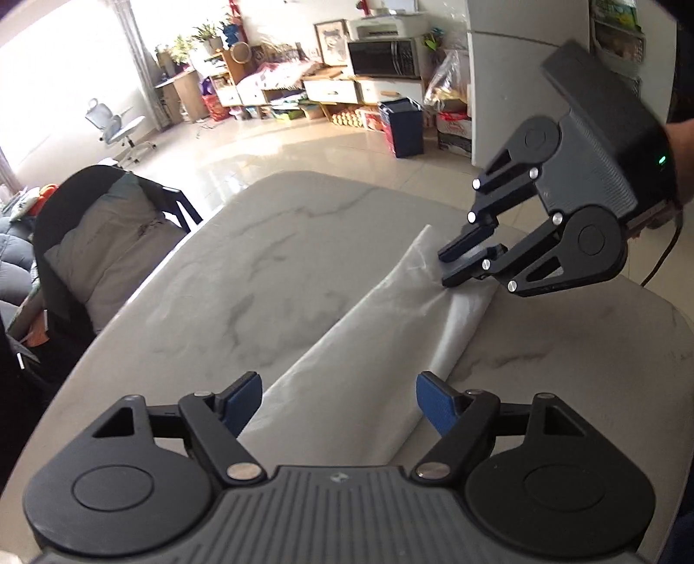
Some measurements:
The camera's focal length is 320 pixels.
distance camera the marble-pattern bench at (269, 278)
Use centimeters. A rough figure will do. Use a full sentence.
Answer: The marble-pattern bench at (269, 278) sits 31 centimeters from the camera.
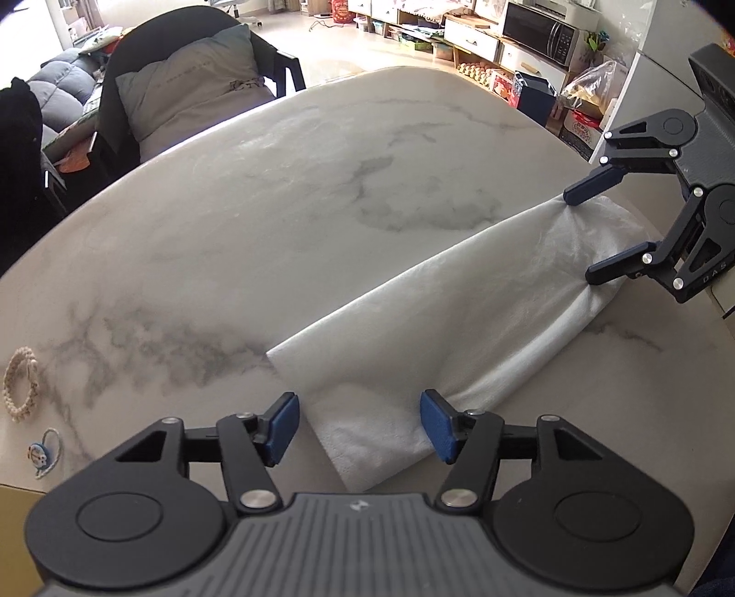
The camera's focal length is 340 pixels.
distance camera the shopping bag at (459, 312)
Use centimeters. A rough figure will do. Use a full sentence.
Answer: The shopping bag at (459, 312) sits 18 centimeters from the camera.
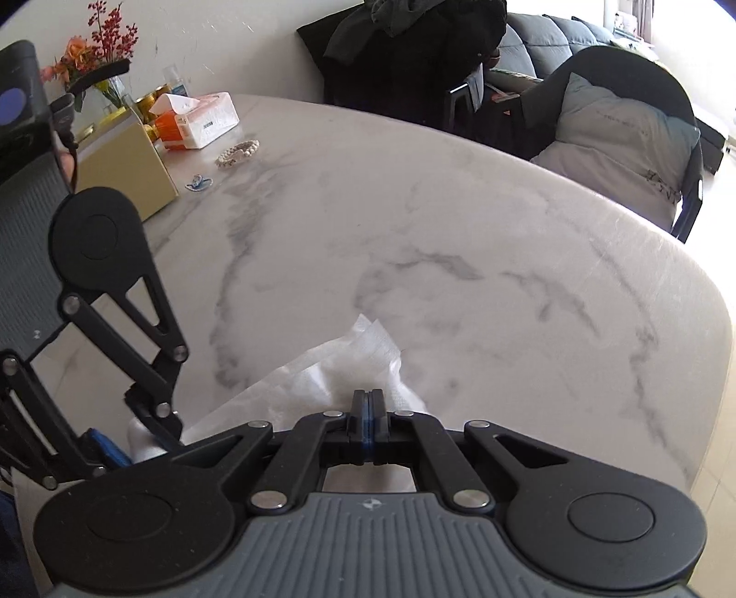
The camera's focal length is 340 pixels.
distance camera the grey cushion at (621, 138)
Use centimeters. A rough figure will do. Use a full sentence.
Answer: The grey cushion at (621, 138) sits 58 centimeters from the camera.
